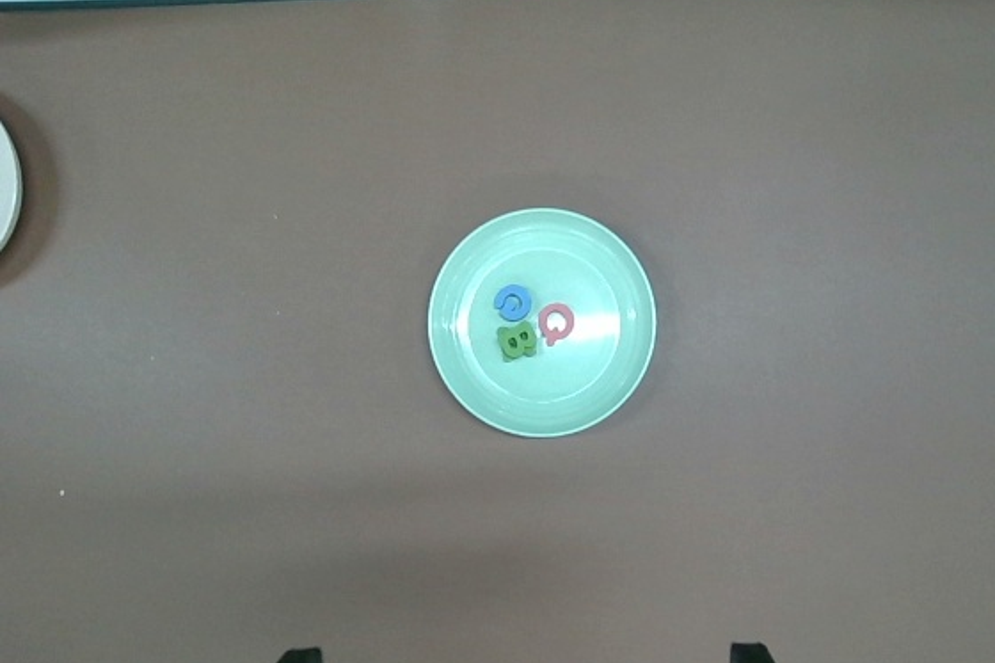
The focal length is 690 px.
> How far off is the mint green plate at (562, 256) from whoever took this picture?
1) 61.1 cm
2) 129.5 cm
1) 61.1 cm
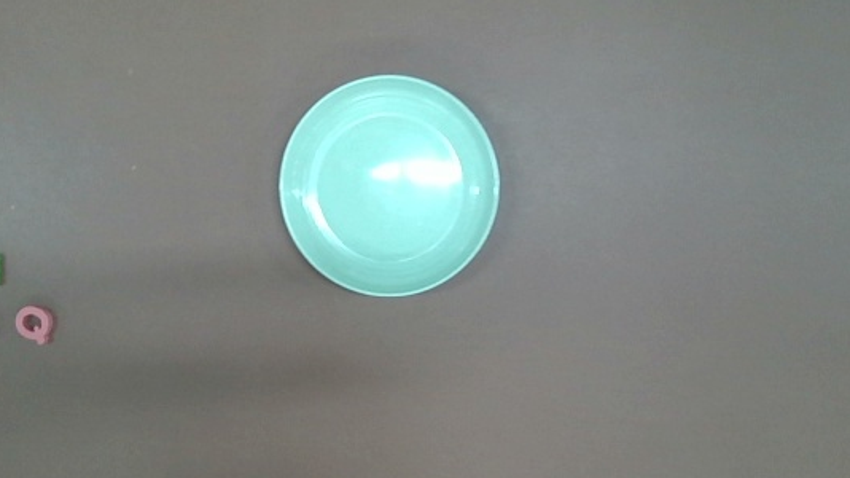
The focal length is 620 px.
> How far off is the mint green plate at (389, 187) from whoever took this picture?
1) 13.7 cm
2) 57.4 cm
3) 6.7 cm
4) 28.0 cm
2) 57.4 cm
